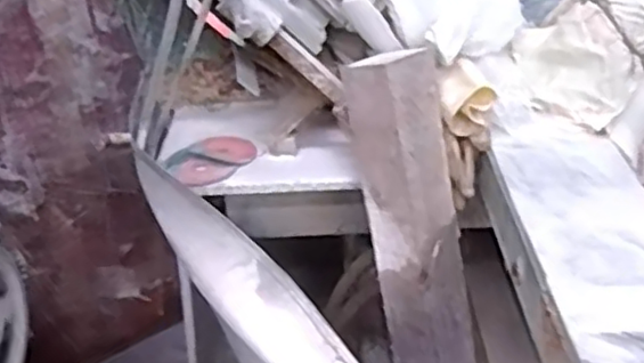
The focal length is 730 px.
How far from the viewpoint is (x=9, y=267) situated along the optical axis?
1.014 metres

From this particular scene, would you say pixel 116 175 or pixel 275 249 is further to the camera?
pixel 275 249

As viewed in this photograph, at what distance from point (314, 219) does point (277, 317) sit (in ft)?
1.013

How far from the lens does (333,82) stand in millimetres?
915

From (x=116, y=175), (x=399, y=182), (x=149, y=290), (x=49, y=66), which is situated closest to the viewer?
(x=399, y=182)

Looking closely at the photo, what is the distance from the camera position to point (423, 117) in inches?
33.61

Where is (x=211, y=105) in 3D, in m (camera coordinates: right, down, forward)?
(-0.172, -0.118, 1.155)

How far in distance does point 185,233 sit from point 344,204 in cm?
26.5

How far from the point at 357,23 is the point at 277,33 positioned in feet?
0.321

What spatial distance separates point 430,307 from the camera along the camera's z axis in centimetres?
90.3

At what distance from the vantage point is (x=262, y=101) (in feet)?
3.742

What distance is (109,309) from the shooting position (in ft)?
5.227

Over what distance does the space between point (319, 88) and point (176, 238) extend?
26.0cm

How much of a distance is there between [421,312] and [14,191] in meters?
0.786

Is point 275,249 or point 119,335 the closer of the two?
point 119,335

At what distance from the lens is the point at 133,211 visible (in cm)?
147.8

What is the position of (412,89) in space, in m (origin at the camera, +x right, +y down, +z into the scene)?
(0.102, -0.103, 0.829)

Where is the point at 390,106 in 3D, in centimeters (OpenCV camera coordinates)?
(7.8, -8.5, 83.6)

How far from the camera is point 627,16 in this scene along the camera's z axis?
907 millimetres

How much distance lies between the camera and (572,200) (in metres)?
0.783

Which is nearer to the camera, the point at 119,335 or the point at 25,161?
the point at 25,161

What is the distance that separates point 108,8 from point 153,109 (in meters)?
0.377

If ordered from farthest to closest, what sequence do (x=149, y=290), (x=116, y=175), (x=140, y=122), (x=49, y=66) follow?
1. (x=149, y=290)
2. (x=116, y=175)
3. (x=49, y=66)
4. (x=140, y=122)
